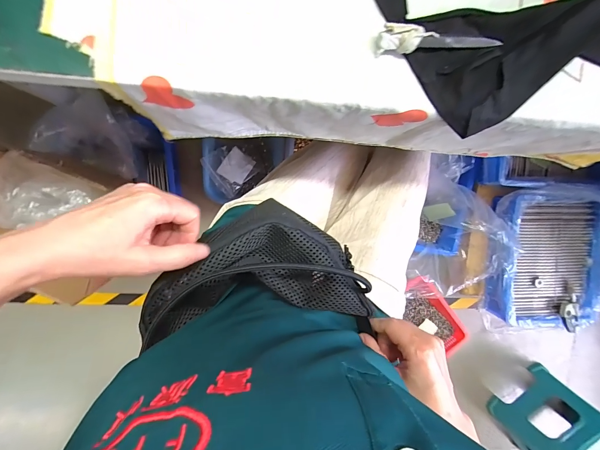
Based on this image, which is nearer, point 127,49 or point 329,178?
point 127,49

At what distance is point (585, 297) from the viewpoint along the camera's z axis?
0.91 meters

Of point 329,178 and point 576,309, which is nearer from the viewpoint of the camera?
point 329,178

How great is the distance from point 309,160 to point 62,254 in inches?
15.09

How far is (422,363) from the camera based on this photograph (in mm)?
252

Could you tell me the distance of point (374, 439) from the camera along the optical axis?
0.11 m

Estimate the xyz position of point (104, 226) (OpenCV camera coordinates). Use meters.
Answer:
(-0.132, 0.001, 0.191)

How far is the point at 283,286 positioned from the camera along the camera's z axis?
0.26 meters

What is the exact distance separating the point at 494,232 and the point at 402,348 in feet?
1.92

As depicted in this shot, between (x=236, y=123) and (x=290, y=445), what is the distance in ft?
1.02

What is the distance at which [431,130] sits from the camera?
30.0cm

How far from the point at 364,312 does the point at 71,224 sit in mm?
251

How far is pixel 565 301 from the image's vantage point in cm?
91.3

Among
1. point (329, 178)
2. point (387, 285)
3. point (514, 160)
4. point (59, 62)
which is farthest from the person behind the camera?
point (514, 160)

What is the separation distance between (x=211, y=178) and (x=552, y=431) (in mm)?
1700

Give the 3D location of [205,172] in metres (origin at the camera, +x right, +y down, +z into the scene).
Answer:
(-0.288, -0.161, 0.866)

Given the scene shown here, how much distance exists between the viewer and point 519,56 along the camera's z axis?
0.802ft

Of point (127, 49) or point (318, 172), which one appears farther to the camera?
point (318, 172)

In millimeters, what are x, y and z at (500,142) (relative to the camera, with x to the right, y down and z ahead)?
(233, -96, 330)

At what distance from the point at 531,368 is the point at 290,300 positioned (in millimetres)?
1370

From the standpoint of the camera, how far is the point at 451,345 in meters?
1.04

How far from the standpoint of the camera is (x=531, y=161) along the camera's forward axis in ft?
2.97

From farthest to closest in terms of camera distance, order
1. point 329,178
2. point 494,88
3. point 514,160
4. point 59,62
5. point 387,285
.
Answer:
point 514,160 > point 329,178 > point 387,285 > point 494,88 > point 59,62
